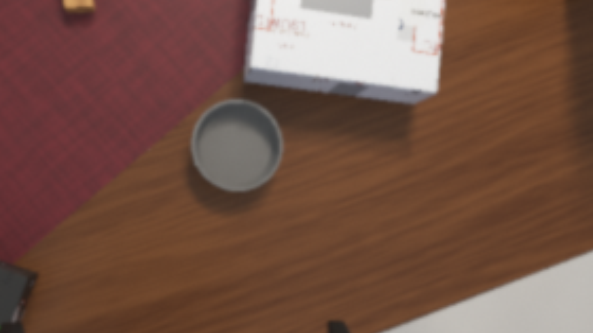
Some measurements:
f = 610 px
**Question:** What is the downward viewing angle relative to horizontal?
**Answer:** 78°

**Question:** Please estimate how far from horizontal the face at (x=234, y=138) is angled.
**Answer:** 0°

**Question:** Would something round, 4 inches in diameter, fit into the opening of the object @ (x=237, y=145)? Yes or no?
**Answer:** no

